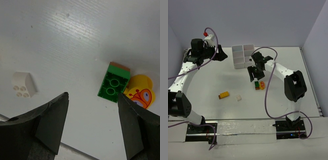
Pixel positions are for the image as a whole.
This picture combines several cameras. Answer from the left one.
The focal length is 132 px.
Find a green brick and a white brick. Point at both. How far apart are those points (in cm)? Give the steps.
Green brick: pixel (114, 83), depth ≈ 18.5 cm
White brick: pixel (22, 84), depth ≈ 24.5 cm
Gap in the image plane ≈ 16.6 cm
Depth gap = 24.5 - 18.5 = 6.0 cm
Straight-line distance = sqrt(gap in the image plane^2 + depth gap^2) = sqrt(16.6^2 + 6.0^2) = 17.7 cm
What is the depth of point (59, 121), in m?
0.12
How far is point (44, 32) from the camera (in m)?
0.20
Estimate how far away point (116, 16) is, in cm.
16.4
